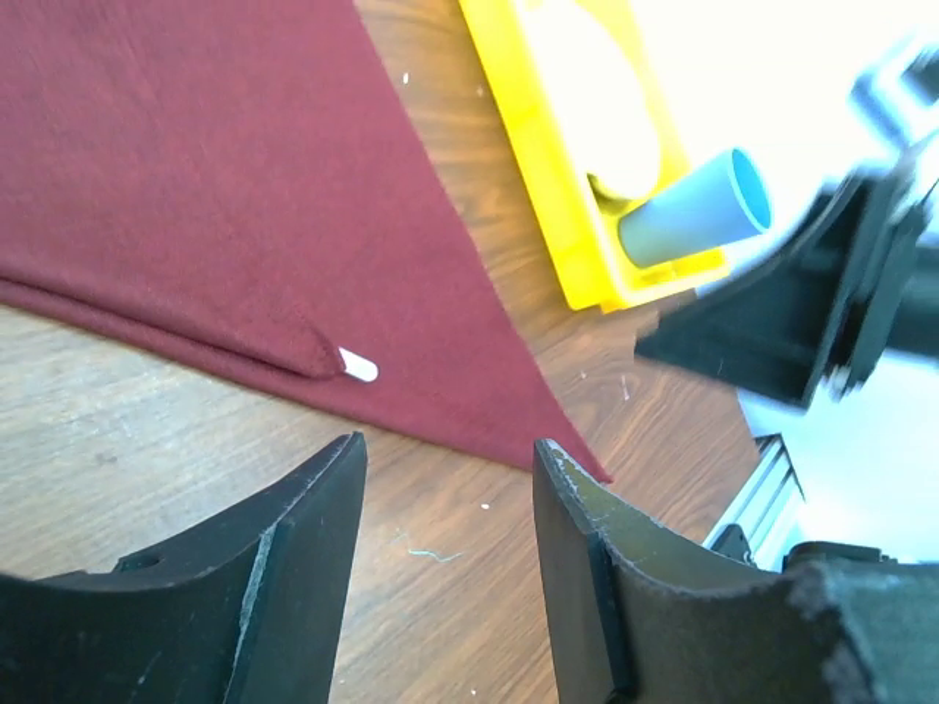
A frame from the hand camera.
The cloth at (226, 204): nearer than 10 cm to the end effector's fingertips? Return a boolean.
Answer: false
